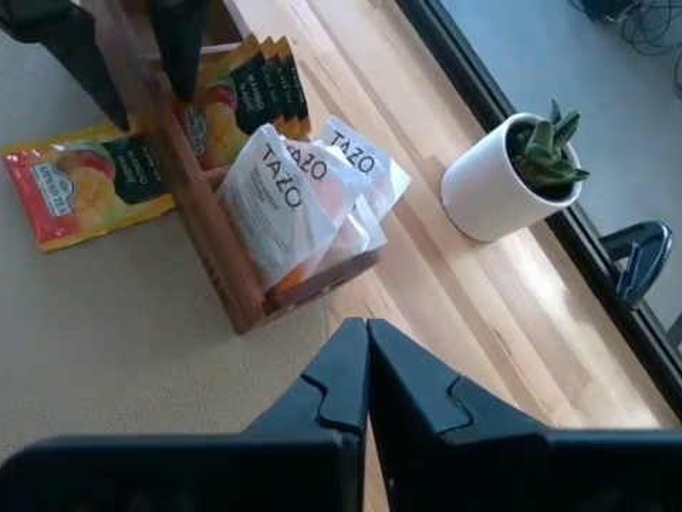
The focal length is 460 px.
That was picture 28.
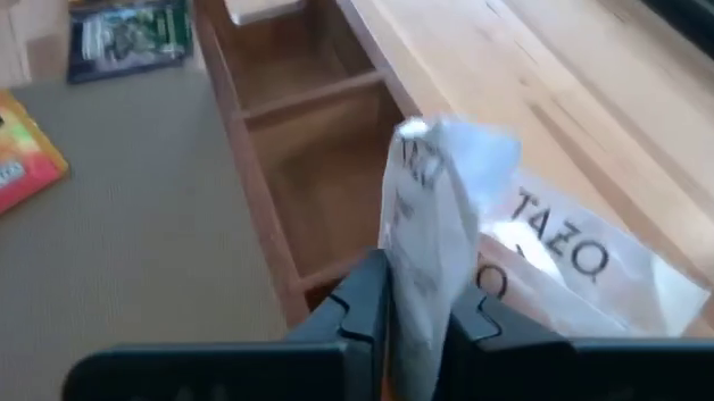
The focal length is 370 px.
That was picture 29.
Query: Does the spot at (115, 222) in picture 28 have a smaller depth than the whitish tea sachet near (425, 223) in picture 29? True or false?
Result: false
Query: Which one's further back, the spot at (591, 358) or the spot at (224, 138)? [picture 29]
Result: spot at (224, 138)
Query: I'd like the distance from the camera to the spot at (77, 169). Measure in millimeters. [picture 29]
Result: 202
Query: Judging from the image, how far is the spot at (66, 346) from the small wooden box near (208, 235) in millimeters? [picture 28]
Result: 92
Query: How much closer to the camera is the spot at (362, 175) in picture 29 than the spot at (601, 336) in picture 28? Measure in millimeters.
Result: 208
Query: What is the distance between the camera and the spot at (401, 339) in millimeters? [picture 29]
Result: 81
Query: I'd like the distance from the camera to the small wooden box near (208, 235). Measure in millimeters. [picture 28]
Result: 252
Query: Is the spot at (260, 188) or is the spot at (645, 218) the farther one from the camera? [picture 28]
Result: spot at (645, 218)
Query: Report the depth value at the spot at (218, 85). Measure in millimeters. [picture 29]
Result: 166
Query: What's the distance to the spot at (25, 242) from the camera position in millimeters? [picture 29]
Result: 183
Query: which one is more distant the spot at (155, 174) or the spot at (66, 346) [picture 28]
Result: spot at (155, 174)
